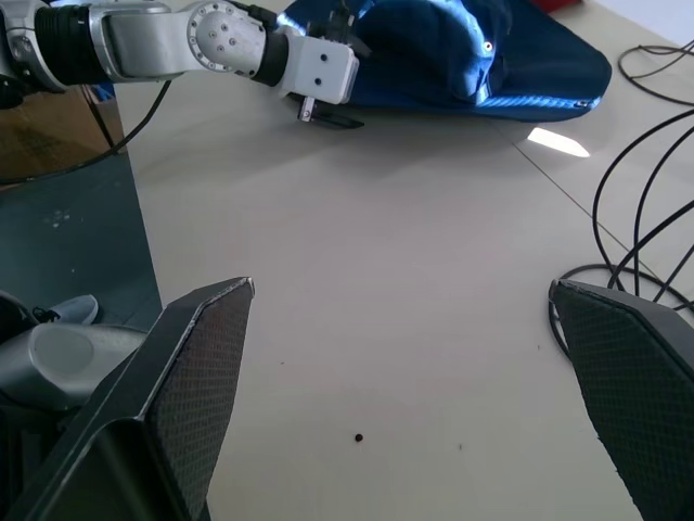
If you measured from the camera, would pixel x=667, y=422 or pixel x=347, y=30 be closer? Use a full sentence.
Pixel x=667, y=422 and pixel x=347, y=30 differ in depth, and the closer of them is pixel x=667, y=422.
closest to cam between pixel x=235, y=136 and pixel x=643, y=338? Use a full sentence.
Of pixel x=643, y=338 and pixel x=235, y=136, the one nearer the lens is pixel x=643, y=338.
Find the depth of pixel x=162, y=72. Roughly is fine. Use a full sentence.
Pixel x=162, y=72 has a depth from the camera of 0.34 m.
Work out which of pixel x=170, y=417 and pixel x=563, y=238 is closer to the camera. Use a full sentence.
Pixel x=170, y=417 and pixel x=563, y=238 differ in depth, and the closer of them is pixel x=170, y=417.
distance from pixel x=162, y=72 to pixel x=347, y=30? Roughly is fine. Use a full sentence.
In the real scene, pixel x=162, y=72 and pixel x=347, y=30 are separated by 0.16 m, point to point.
